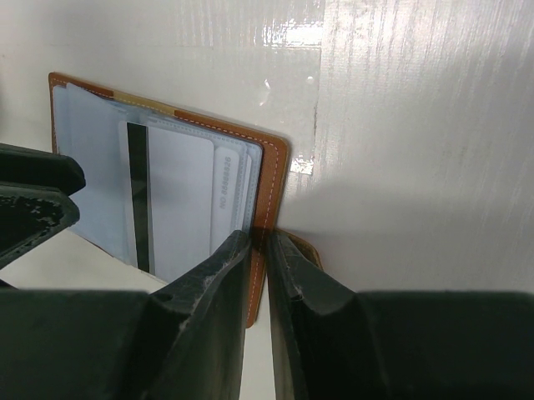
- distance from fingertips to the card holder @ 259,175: 3.0 cm
